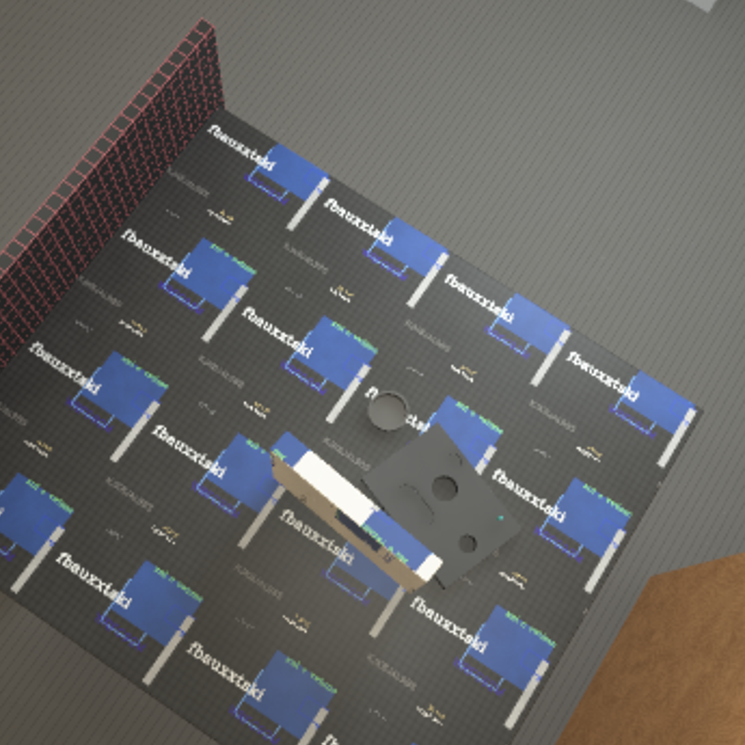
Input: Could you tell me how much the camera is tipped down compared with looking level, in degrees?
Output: Approximately 71 degrees
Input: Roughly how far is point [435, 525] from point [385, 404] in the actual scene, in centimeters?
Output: Approximately 17.7 centimetres
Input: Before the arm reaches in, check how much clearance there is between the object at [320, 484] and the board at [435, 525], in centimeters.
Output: Approximately 0.9 centimetres
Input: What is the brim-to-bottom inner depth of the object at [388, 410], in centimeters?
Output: Approximately 0.8 centimetres
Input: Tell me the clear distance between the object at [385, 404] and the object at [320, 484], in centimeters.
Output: Approximately 11.0 centimetres
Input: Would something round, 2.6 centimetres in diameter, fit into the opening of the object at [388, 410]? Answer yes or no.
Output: Yes
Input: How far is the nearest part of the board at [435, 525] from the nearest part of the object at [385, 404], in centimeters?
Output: Approximately 2.4 centimetres
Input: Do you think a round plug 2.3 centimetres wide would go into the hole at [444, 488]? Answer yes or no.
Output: Yes
